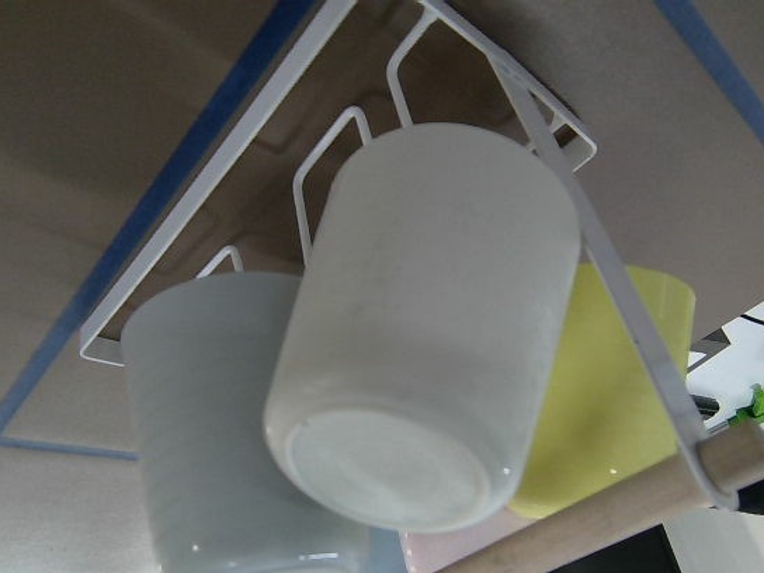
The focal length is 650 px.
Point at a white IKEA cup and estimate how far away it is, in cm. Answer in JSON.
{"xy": [417, 357], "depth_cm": 12.9}
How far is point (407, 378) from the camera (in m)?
0.127
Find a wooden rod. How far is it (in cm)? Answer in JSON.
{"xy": [738, 457], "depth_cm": 14.9}
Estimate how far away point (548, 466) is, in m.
0.216
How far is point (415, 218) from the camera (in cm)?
14.7
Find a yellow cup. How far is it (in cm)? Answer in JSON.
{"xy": [604, 429], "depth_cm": 21.0}
